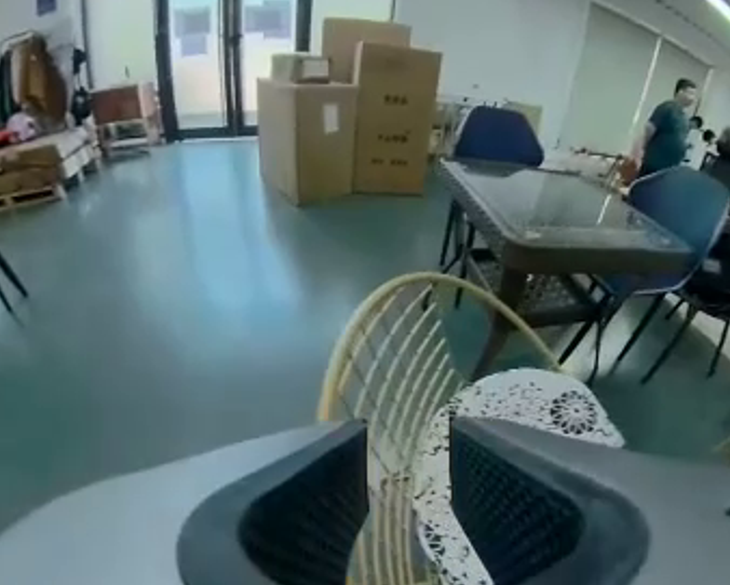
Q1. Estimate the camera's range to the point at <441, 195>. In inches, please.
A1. Approximately 99.7 in.

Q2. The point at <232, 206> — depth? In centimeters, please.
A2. I'd say 221.3 cm.

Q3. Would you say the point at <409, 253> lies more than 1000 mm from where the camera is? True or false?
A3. true

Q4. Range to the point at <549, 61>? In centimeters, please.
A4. Roughly 311.4 cm from the viewpoint.

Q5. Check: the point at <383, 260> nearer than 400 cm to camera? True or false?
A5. true

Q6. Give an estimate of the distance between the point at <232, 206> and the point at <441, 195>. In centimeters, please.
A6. Approximately 160.8 cm.

